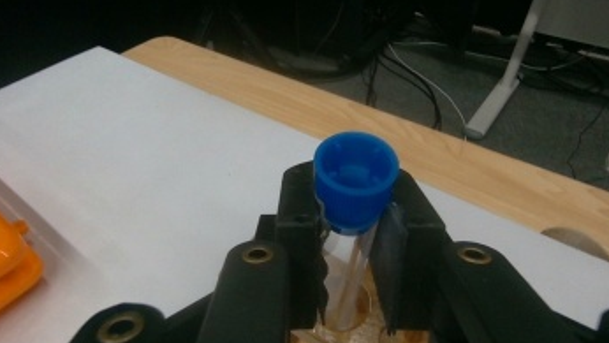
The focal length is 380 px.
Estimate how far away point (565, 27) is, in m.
1.315
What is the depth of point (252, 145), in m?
0.342
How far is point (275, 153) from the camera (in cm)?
33.2
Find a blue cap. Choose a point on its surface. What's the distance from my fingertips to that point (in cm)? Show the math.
Where the fingertips would meet: at (335, 197), depth ~ 11.2 cm
Blue cap: at (356, 162), depth ~ 7.5 cm
Forward = object depth - fingertip depth = 7.5 - 11.2 = -3.7 cm
Right of the fingertips ~ 0.1 cm
Down from the fingertips ~ -0.9 cm
Distance = sqrt(forward**2 + right**2 + down**2) = sqrt((-3.7)**2 + 0.1**2 + (-0.9)**2) = 3.8 cm
